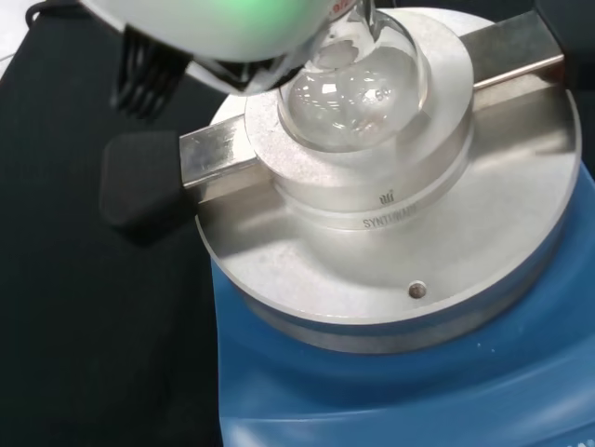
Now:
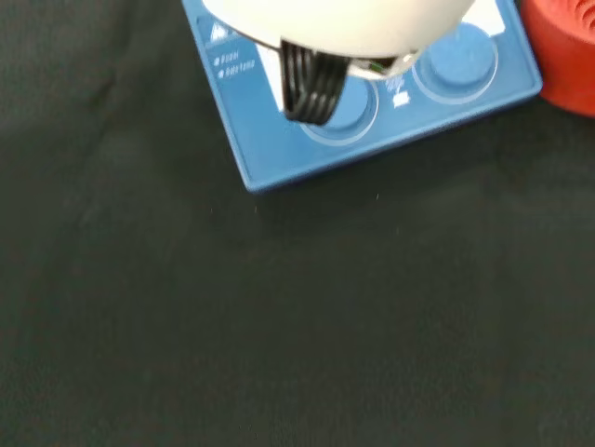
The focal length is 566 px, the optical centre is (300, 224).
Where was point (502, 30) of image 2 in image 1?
out of view
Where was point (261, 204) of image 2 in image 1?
out of view
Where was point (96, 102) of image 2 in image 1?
out of view
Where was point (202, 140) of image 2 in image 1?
out of view
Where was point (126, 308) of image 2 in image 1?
out of view
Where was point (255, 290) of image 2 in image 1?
out of view
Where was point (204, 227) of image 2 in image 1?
out of view
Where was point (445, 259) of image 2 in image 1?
out of view
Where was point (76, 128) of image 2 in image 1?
out of view
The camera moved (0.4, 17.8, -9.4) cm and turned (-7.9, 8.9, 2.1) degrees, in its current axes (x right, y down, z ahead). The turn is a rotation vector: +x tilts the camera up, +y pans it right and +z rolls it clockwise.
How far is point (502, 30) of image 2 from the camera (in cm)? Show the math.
Same point in image 1: out of view, so can't triangulate
Depth by eye ≈ 29.7 cm
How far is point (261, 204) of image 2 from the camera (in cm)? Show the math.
Same point in image 1: out of view, so can't triangulate
Depth by eye ≈ 31.9 cm
